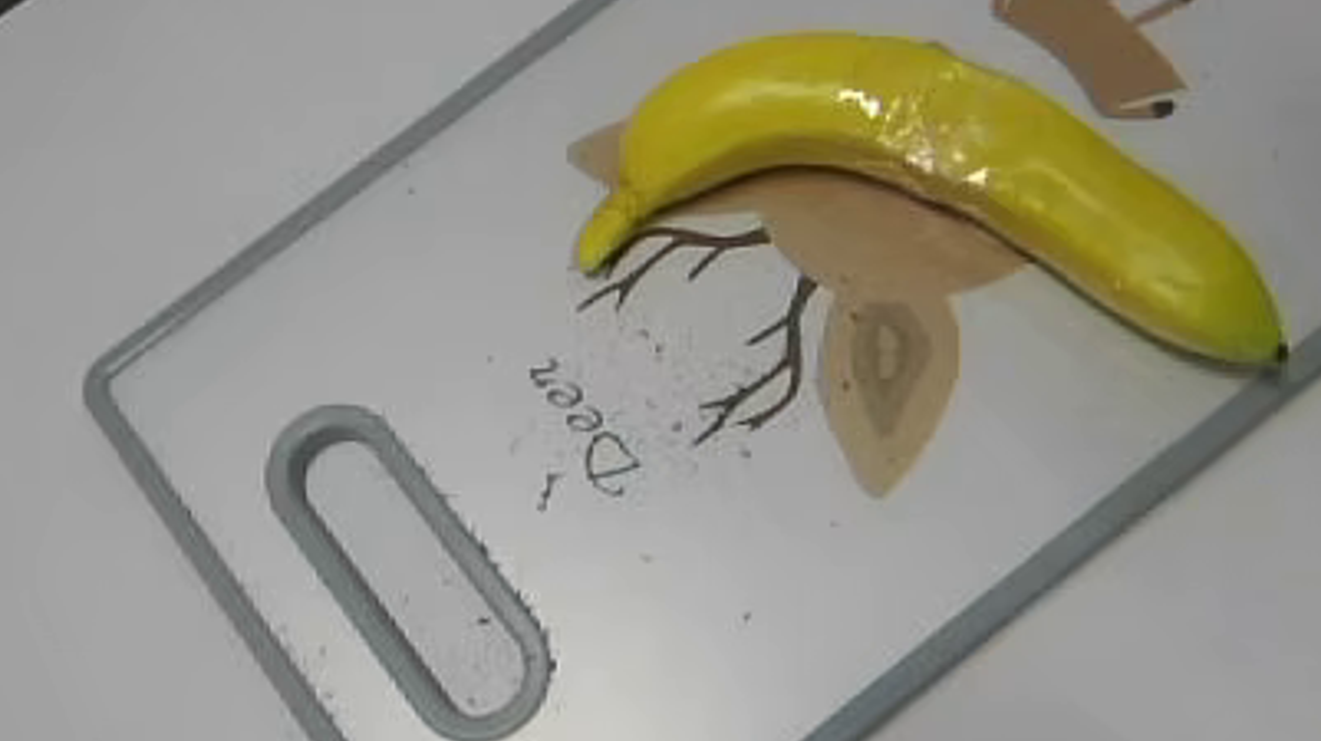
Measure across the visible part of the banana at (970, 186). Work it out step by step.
Actual size ≈ 15.7 cm
Edge pixels: (622, 137), (1216, 222)
Size in the image = sqrt((1216 - 622)^2 + (222 - 137)^2) = 600 px
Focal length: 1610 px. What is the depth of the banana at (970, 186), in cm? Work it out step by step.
Depth = focal length * actual size / size in the image = 1610 * 15.7 / 600 = 42.1 cm
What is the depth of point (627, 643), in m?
0.437
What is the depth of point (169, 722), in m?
0.458
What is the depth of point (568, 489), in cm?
45.3
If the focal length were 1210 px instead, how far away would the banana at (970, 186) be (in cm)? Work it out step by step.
Depth = focal length * actual size / size in the image = 1210 * 15.7 / 600 = 31.7 cm
